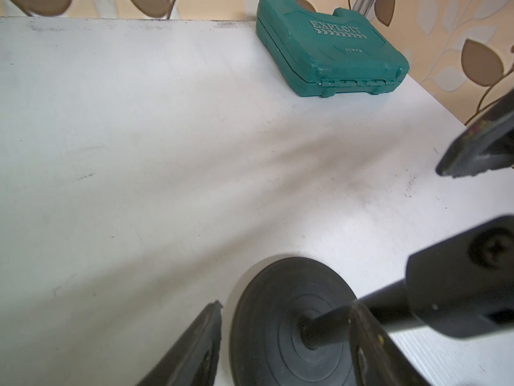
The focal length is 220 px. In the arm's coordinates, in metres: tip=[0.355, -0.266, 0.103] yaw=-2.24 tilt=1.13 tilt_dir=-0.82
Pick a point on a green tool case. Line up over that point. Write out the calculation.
Green tool case: at (331, 52)
Going straight down, the gripper lands at: (253, 333)
Error right in the image: about 0.074 m
Error up in the image: about 0.335 m
Image right, in the arm's axes = (cos(yaw), sin(yaw)) = (cos(-2.24), sin(-2.24)) = (-0.620, -0.784)
Image up, in the arm's axes = (-sin(yaw), cos(yaw)) = (0.784, -0.620)
Move = error right * image right + error up * image up = 0.074 * (-0.620, -0.784) + 0.335 * (0.784, -0.620) = (0.217, -0.266) m
New position = tip + move = (0.355, -0.266) + (0.217, -0.266) = (0.572, -0.532) m
Distance to move = sqrt(0.217^2 + (-0.266)^2) = 0.343 m
Lined up to begin with (within 0.02 m)? 0.343 >= 0.02, so no
